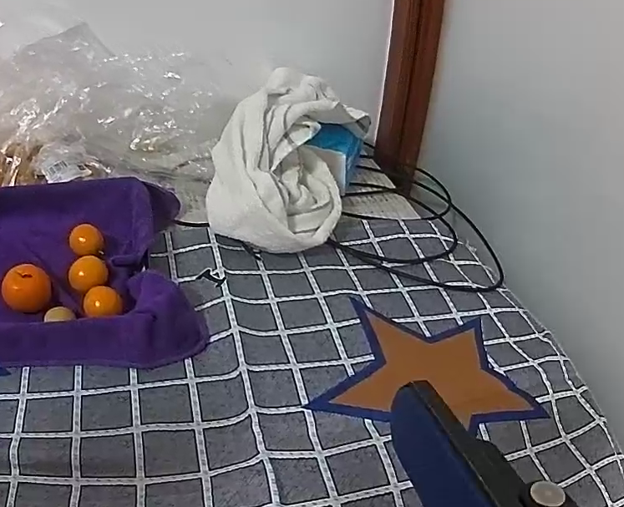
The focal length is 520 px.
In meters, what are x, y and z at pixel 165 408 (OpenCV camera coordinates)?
(-0.099, 0.110, 0.341)

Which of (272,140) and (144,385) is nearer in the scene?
(144,385)

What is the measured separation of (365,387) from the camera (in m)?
0.38

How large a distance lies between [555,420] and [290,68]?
540 millimetres

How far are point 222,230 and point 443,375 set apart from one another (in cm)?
24.3

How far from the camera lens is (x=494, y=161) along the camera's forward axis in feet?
1.95

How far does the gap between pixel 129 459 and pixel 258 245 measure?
0.780 ft

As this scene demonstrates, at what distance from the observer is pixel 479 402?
385 millimetres

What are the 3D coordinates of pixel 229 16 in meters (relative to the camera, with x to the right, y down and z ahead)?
(-0.095, -0.304, 0.605)

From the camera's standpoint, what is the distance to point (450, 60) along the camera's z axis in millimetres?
643

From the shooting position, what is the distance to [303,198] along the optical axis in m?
0.50

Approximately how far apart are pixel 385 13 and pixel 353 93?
5.10 inches

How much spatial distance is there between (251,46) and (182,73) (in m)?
0.12

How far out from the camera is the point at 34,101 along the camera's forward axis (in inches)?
21.05

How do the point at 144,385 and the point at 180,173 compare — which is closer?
the point at 144,385

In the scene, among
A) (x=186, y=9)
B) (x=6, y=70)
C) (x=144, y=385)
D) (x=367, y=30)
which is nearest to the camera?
(x=144, y=385)

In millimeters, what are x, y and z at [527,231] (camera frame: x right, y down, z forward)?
(246, -23, 547)

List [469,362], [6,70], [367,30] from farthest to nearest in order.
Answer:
[367,30], [6,70], [469,362]

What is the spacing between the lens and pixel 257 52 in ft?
2.13

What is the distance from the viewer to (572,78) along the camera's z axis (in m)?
0.45

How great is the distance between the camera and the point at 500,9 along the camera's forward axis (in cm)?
52.5

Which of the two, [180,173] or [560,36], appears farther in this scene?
[180,173]

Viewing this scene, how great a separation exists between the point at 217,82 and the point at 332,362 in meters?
0.39
